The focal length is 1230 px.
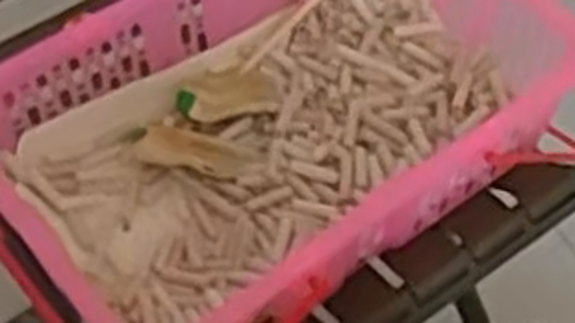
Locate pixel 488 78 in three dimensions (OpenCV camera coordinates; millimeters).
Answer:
(124, -51, 754)

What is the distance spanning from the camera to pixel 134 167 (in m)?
0.74

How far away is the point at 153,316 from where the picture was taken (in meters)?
0.68

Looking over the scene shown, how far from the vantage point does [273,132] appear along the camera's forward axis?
747mm

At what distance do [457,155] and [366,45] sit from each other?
143 mm

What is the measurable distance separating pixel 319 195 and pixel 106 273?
0.425 ft

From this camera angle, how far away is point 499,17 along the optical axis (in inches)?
29.75

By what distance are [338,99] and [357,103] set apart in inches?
0.55

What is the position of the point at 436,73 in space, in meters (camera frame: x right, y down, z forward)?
(0.092, -0.054, 0.756)

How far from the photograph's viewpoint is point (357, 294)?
71.4cm

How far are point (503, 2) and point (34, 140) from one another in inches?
11.51

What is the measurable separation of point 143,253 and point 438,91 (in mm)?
201

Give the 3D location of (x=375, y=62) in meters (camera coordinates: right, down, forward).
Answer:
(0.055, -0.062, 0.767)

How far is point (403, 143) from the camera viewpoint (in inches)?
29.00

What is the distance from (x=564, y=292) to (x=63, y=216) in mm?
441

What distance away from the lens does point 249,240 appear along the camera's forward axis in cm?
71.4

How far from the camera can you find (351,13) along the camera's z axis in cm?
78.4

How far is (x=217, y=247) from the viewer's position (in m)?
0.71
